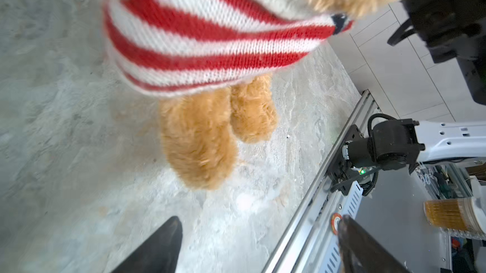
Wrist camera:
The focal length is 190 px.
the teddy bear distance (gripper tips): 93 mm.
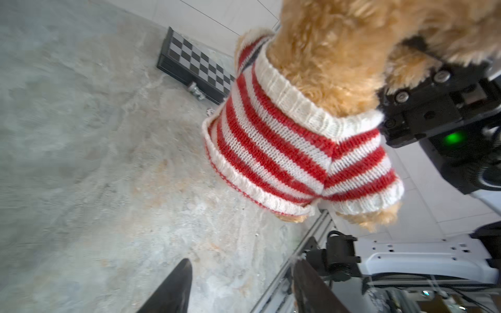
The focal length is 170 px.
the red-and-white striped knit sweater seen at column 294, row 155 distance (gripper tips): 72 mm.
